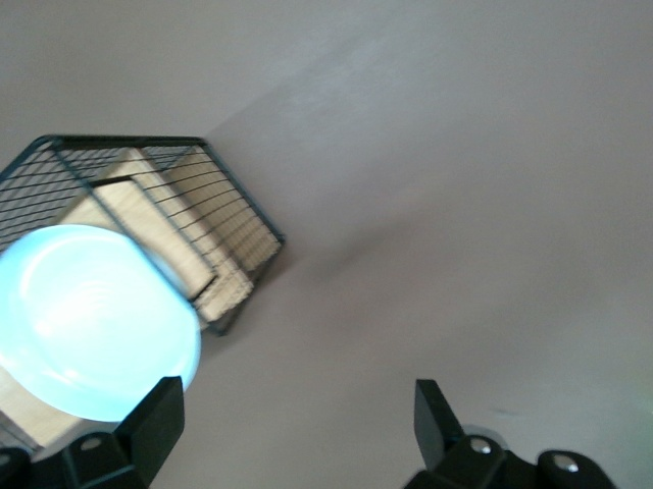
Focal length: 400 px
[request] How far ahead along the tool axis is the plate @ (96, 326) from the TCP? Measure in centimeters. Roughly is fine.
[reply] About 17 cm along the axis.
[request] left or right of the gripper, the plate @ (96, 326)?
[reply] Left.
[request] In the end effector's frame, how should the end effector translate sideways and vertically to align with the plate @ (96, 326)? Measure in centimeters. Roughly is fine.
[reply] Shift 19 cm left and 3 cm down.
